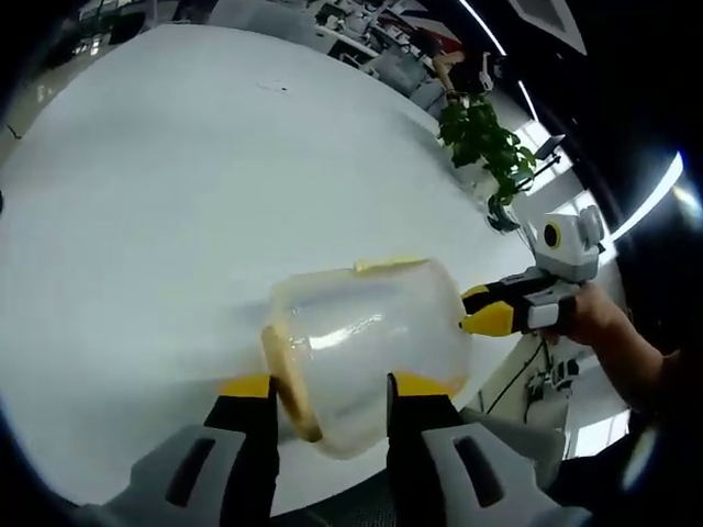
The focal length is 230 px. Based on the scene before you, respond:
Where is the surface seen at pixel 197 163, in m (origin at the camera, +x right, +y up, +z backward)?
(-0.153, 0.106, -0.185)

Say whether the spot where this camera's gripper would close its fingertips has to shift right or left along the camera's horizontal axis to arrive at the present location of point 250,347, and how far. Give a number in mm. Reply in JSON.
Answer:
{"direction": "left", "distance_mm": 67}

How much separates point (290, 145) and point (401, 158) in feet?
0.797

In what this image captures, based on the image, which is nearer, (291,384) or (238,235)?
(291,384)

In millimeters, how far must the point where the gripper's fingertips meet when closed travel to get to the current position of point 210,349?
95

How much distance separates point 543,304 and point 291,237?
9.61 inches

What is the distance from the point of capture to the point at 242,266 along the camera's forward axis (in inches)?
6.90

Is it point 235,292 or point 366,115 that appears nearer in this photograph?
point 235,292

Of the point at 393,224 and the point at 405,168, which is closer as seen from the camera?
the point at 393,224

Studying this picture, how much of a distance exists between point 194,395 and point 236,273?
100 mm

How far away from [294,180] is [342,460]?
0.923ft

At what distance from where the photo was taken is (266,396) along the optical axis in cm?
8.3

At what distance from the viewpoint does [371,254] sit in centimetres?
25.7

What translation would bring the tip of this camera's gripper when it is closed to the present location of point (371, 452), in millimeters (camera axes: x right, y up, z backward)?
(26, -118, -36)

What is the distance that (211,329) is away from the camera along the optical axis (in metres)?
0.143

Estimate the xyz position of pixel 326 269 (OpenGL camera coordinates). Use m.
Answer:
(-0.018, -0.002, -0.217)

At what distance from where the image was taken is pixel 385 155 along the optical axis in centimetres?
38.1

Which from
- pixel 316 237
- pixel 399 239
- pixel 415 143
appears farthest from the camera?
pixel 415 143

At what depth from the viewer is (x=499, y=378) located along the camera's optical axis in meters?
1.607

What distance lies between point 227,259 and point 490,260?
1.728 feet

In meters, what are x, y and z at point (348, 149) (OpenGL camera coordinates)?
(0.004, 0.180, -0.326)

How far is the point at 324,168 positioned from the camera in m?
0.277

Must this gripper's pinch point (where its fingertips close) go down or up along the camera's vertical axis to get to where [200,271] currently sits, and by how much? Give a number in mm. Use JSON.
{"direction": "up", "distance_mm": 47}

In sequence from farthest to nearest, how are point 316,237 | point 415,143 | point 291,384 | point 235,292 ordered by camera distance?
point 415,143, point 316,237, point 235,292, point 291,384

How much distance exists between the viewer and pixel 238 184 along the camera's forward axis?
20.2 centimetres

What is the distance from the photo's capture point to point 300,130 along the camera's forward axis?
289mm

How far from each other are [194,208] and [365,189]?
0.213m
